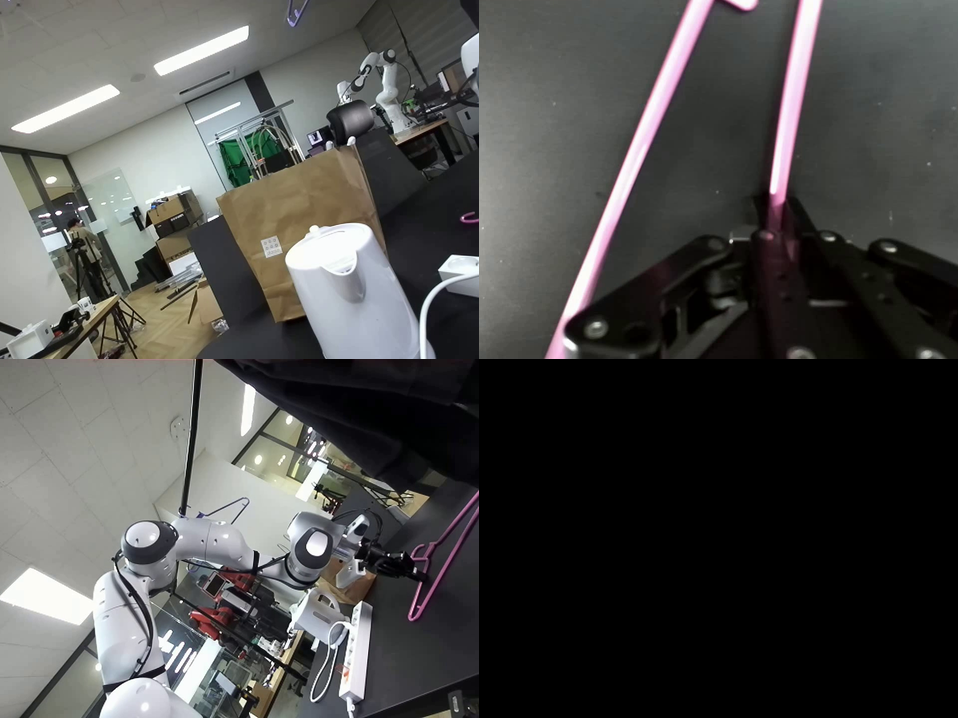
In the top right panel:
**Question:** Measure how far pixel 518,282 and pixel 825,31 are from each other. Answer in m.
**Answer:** Approximately 0.192m.

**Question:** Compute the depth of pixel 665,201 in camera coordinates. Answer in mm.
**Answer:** Approximately 172mm.

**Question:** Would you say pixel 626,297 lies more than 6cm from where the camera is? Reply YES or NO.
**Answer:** YES.

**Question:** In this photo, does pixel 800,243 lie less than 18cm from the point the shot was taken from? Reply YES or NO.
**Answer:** YES.

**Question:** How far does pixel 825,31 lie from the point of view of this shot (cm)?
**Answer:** Approximately 14.3cm.

